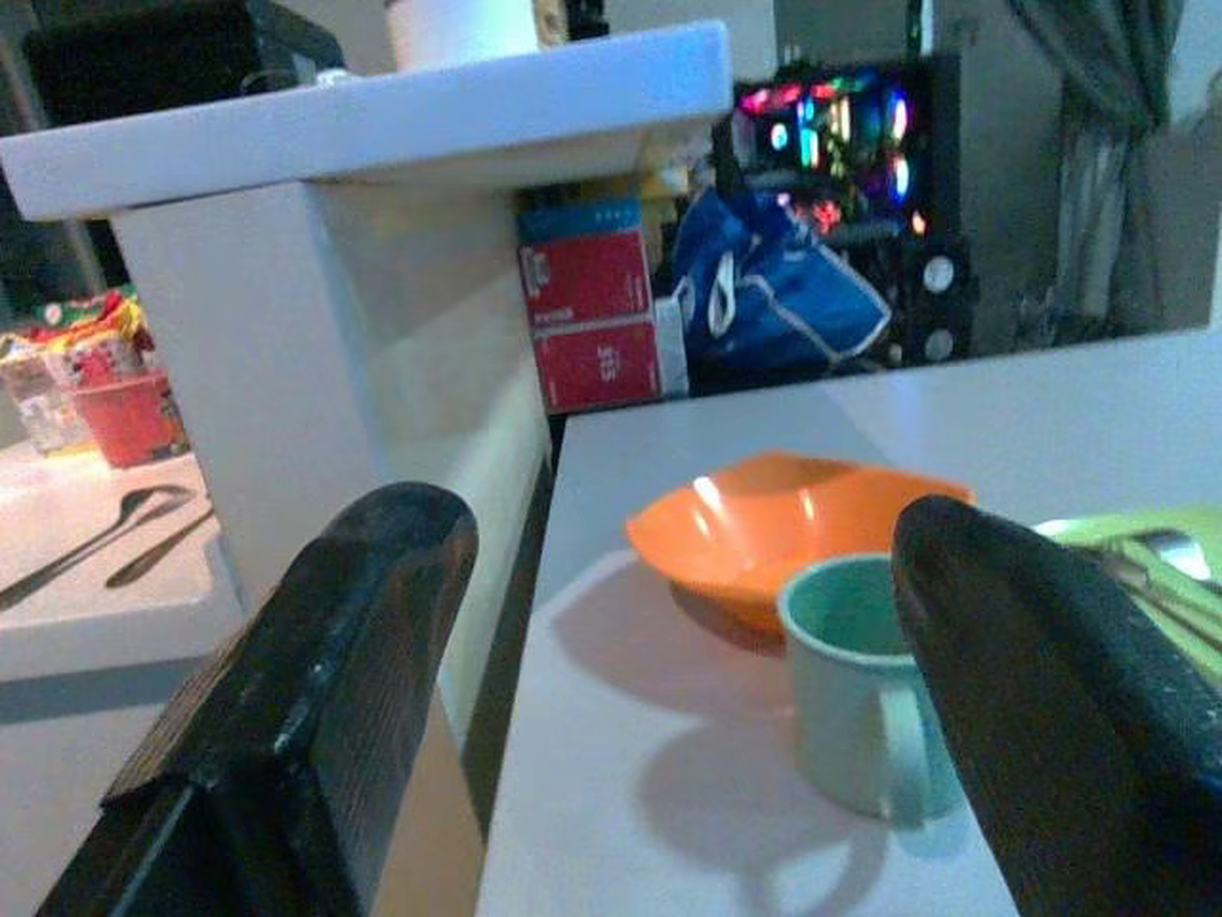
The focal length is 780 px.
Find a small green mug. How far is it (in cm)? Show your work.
Pixel: (860, 677)
Endpoints: (815, 564), (893, 824)
Size in pixels = sqrt((893 - 815)^2 + (824 - 564)^2) = 271 px
Actual size: about 10.7 cm
Depth = focal length * actual size / size in pixels = 780 * 10.7 / 271 = 30.8 cm
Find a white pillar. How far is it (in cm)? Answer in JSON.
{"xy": [325, 362], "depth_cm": 35.5}
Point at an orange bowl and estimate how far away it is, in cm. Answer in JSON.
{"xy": [795, 526], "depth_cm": 49.7}
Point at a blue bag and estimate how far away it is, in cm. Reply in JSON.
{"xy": [774, 289], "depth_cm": 95.3}
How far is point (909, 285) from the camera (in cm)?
113.7
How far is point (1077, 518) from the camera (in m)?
0.506
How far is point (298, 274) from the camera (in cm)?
34.3
